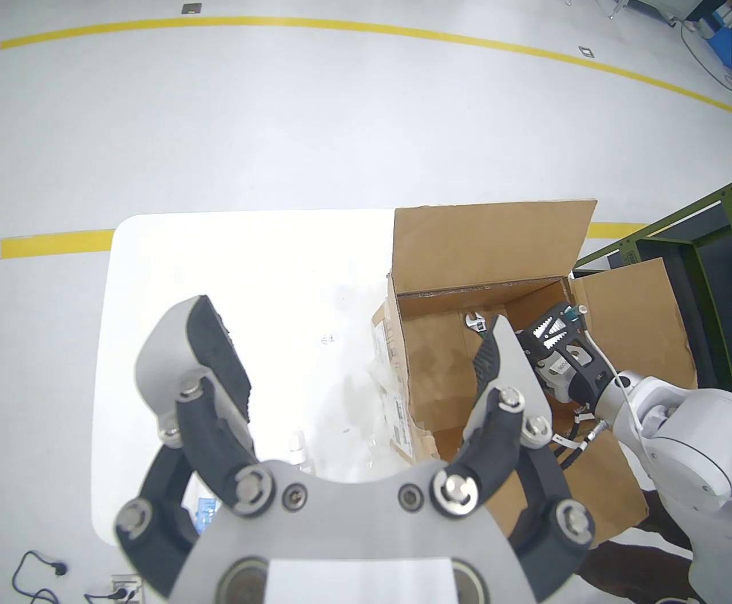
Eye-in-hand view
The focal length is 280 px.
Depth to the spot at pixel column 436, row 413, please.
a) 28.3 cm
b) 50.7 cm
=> b
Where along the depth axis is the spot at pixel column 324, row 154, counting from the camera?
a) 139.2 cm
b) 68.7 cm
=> a
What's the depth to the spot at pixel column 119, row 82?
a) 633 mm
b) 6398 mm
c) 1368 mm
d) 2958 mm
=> c
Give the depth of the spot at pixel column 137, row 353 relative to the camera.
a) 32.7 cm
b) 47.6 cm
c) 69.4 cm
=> b
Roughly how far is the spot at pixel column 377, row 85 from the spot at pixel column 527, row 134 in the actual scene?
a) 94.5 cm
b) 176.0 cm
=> a
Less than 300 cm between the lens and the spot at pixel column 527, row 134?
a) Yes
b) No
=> a
